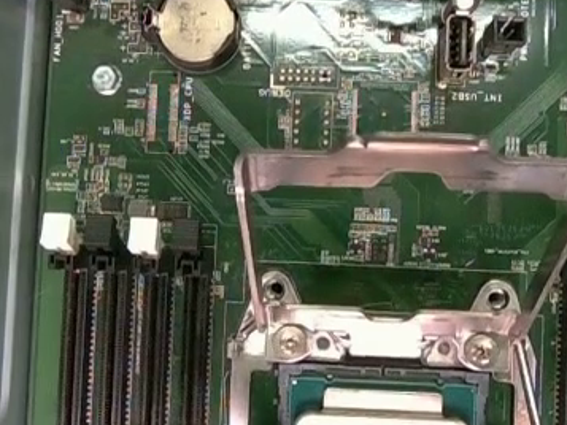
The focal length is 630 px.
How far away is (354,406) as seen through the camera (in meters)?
0.15

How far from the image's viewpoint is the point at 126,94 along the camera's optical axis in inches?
6.54

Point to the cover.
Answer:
(418, 164)

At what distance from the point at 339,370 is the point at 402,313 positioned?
2.1 centimetres

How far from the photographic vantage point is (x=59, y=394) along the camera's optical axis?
0.528 ft

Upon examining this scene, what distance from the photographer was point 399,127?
160 mm

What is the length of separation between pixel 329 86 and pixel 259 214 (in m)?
0.04

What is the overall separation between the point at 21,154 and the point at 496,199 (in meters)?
0.12

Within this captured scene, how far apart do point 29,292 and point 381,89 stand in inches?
4.09

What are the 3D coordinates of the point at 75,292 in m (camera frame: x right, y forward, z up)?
(-0.052, 0.161, -0.020)

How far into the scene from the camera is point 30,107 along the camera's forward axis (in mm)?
164

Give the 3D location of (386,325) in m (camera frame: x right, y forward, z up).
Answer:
(0.025, 0.152, -0.028)

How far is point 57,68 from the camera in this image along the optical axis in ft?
0.55

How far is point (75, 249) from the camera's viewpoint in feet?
0.50

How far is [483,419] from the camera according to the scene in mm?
151
